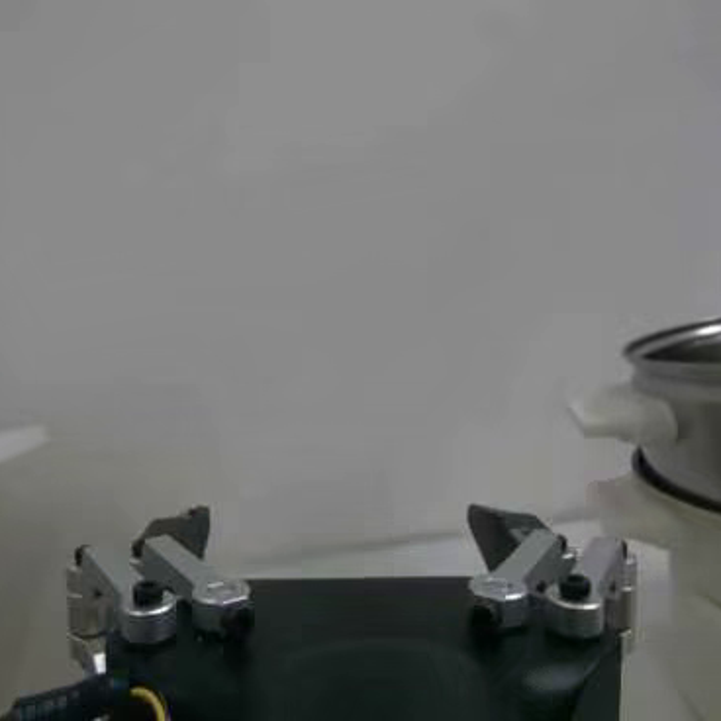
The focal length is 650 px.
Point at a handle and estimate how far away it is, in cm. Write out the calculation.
Location: (618, 412)
Endpoints: (571, 414), (672, 414)
Size in pixels = 672 - 571 = 101 px
Actual size ≈ 5.3 cm
Depth = focal length * actual size / size in pixels = 650 * 5.3 / 101 = 34.1 cm
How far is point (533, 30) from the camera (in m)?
0.675
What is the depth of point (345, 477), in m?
0.754
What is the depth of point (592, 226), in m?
0.689
